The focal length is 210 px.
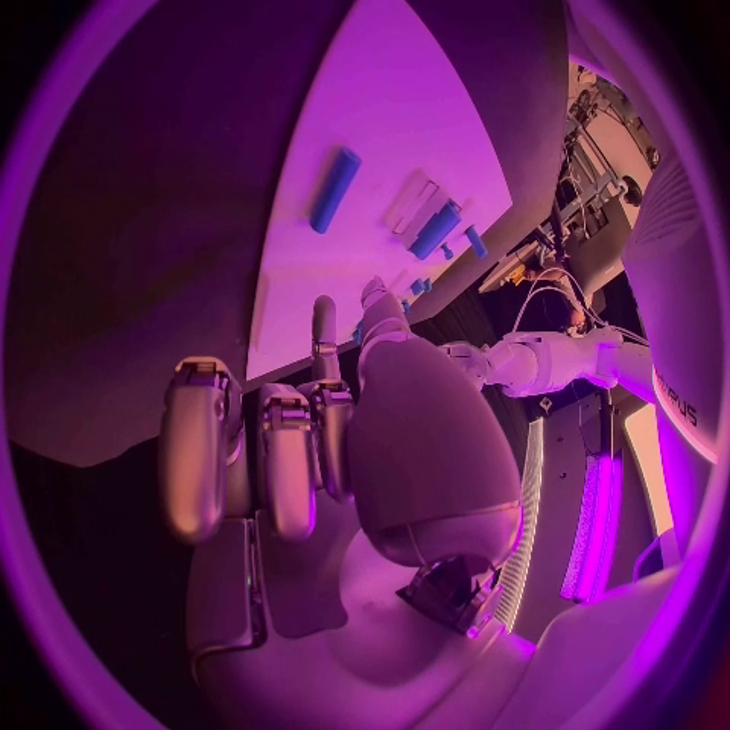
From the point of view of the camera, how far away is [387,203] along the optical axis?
0.511 feet

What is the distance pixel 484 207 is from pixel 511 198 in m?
0.09

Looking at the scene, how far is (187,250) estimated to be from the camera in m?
0.09

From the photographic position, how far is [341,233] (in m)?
0.16

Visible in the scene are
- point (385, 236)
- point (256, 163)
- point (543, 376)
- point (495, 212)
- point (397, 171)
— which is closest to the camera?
point (256, 163)

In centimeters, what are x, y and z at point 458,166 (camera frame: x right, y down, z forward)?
(9.3, -15.1, 14.6)

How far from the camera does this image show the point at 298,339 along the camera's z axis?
0.991ft

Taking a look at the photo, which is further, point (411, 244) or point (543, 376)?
point (543, 376)

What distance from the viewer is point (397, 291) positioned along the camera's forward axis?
33.7 centimetres

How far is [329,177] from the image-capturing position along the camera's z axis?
4.08 inches

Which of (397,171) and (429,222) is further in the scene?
(429,222)

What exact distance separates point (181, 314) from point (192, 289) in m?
0.03

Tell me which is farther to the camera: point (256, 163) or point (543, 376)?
point (543, 376)

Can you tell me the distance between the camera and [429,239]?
0.623 ft

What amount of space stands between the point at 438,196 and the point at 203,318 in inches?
9.04

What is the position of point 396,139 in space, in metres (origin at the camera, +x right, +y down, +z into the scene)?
(0.024, -0.121, 0.104)

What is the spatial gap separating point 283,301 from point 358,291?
112 mm

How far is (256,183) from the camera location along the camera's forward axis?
0.09m

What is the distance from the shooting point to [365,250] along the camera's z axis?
0.664 feet

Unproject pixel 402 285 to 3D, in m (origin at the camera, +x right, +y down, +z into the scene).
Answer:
(0.070, -0.107, 0.330)

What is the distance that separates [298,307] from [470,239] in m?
0.26

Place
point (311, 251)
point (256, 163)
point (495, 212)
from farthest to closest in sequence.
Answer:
point (495, 212), point (311, 251), point (256, 163)
